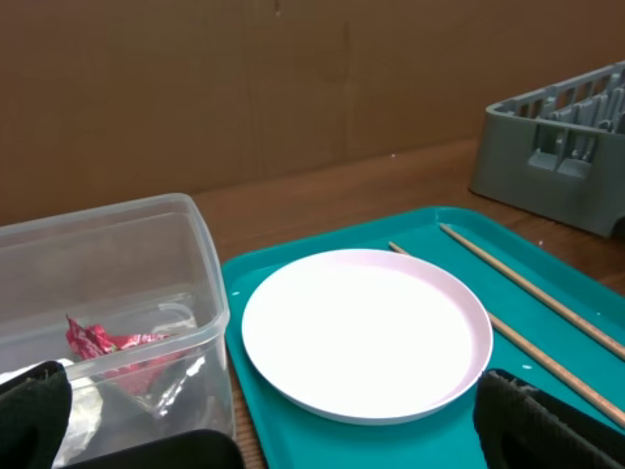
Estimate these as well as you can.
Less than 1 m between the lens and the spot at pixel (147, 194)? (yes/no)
yes
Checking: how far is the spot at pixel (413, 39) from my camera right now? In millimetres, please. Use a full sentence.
From where the picture was taken, the spot at pixel (413, 39) is about 629 mm away.
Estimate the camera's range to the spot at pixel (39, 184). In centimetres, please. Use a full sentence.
The range from the camera to the spot at pixel (39, 184) is 51.5 cm.
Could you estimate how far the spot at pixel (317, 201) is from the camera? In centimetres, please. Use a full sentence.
The distance from the camera to the spot at pixel (317, 201) is 56.6 cm.
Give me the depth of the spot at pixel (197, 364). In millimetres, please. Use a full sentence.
Along the camera's viewing axis, the spot at pixel (197, 364) is 230 mm out.
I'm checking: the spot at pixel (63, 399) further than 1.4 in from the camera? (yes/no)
yes
